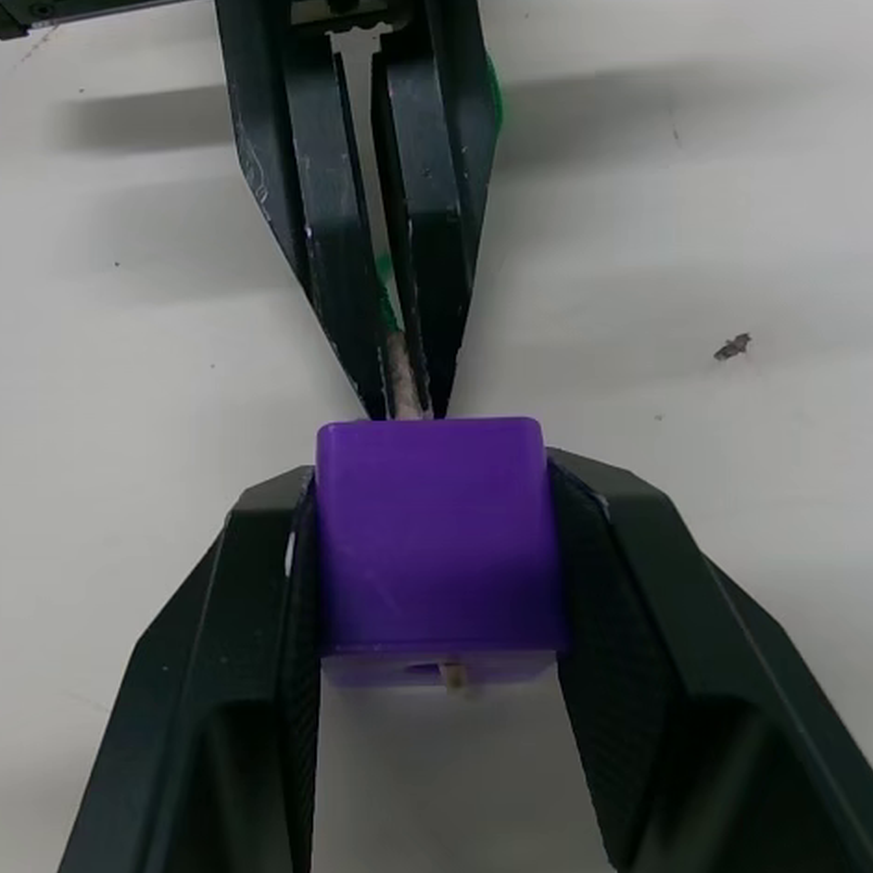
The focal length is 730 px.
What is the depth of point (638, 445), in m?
0.11
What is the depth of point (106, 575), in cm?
10.8
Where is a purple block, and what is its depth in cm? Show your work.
Location: (438, 518)
Edge pixels: (435, 421), (445, 662)
Apparent size = sqrt((445 - 435)**2 + (662 - 421)**2) = 241 px
Real size ~ 2.7 cm
Depth = focal length * real size / apparent size = 730 * 2.7 / 241 = 8.2 cm
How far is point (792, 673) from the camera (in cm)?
6.0
